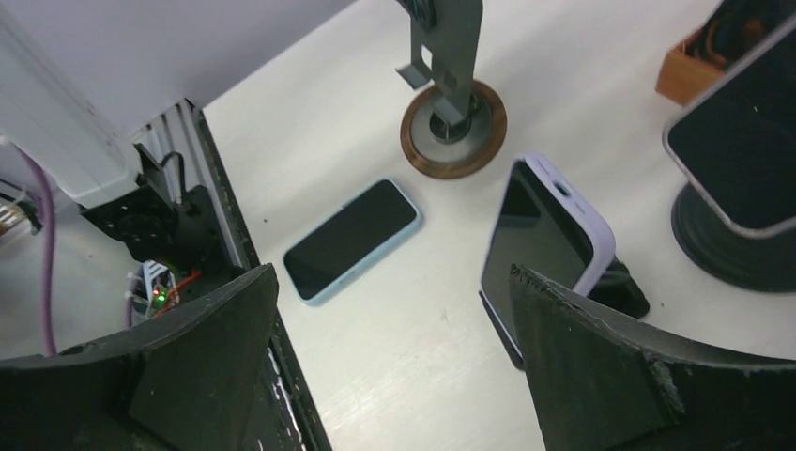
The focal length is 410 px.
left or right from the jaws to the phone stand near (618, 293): right
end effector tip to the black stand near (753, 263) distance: 30.1cm
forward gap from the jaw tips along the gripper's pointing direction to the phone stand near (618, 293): 7.7cm
